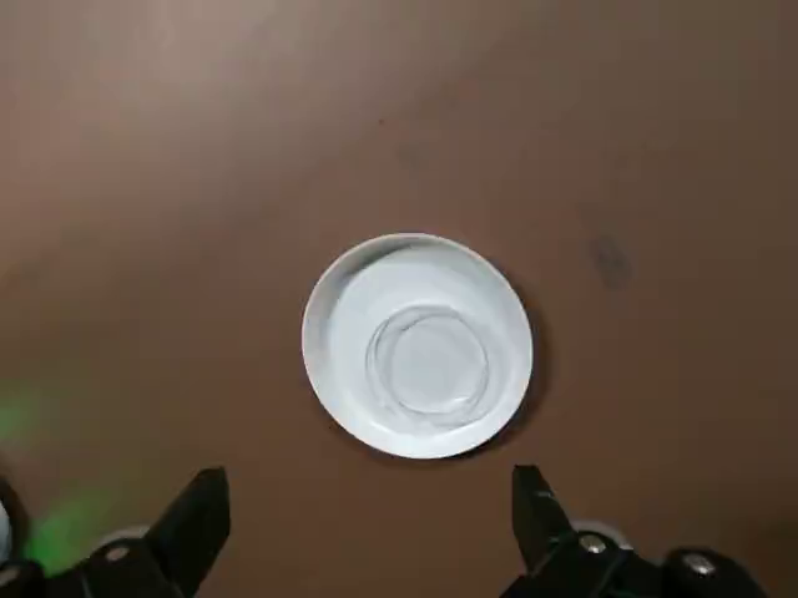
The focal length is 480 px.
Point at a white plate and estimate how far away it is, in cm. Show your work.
Position in the image: (417, 335)
Endpoints: (302, 345), (531, 345)
Apparent size = 531 - 302 = 229 px
Real size ≈ 18.5 cm
Depth = focal length * real size / apparent size = 480 * 18.5 / 229 = 38.8 cm
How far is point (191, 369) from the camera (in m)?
0.452
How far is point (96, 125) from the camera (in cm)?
42.2
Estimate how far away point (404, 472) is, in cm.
42.4
